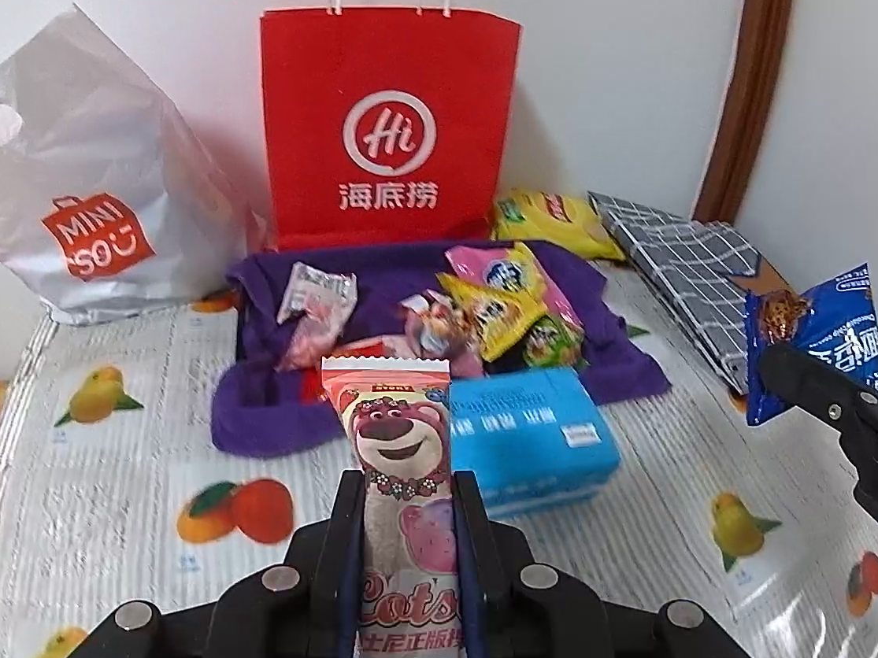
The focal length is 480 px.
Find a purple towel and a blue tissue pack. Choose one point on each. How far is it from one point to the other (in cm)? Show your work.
Purple towel: pixel (258, 411), depth ≈ 31.9 cm
Blue tissue pack: pixel (530, 432), depth ≈ 29.2 cm
Gap across the image ≈ 17.8 cm
Depth gap = 31.9 - 29.2 = 2.7 cm
Straight-line distance = √(gap across the image² + depth gap²) = √(17.8² + 2.7²) = 18.0 cm
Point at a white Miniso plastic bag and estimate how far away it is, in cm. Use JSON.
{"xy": [101, 201], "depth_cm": 33.0}
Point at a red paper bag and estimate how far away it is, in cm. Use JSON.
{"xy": [385, 105], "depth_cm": 38.5}
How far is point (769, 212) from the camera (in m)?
0.566
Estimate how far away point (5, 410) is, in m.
0.335
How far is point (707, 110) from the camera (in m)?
0.566
